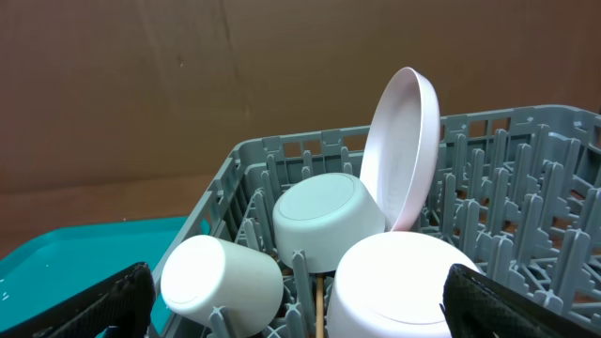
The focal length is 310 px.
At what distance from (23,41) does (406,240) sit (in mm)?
730

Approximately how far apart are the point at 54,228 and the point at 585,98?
0.99 m

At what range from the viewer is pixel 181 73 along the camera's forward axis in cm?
56.6

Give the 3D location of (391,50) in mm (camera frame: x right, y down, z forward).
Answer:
(163, -206, 530)

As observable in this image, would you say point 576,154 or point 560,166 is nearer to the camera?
point 560,166

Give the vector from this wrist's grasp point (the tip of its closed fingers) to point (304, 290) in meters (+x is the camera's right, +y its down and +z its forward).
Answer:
(0.006, 0.071, 0.167)

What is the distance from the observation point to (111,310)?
7.4 centimetres

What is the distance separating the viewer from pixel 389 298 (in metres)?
0.19

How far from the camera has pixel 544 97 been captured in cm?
55.6

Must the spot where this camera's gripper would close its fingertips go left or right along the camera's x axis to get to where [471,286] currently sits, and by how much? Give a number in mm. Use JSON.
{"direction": "right", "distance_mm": 46}

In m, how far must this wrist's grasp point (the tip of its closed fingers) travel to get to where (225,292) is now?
0.14

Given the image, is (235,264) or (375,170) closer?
(235,264)

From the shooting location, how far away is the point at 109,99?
596mm

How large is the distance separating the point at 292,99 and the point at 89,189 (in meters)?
0.50

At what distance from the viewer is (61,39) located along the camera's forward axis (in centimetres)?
55.0

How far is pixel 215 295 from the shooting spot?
212 millimetres

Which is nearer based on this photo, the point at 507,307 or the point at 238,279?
the point at 507,307

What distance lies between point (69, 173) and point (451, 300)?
31.98 inches

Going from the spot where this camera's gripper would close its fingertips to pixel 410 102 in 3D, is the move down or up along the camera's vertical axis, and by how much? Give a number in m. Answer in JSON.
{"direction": "up", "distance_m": 0.104}

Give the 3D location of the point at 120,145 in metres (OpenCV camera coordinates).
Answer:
(-0.374, -0.048, 0.640)

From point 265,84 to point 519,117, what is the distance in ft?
1.35

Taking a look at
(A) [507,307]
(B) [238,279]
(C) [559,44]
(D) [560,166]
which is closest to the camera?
(A) [507,307]

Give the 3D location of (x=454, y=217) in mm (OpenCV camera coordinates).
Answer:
(180, 57, 347)

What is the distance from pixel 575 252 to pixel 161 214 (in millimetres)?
536

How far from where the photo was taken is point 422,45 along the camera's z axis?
525mm

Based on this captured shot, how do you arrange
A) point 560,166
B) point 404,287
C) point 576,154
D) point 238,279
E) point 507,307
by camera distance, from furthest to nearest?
point 576,154, point 560,166, point 238,279, point 404,287, point 507,307

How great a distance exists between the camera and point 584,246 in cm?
21.8
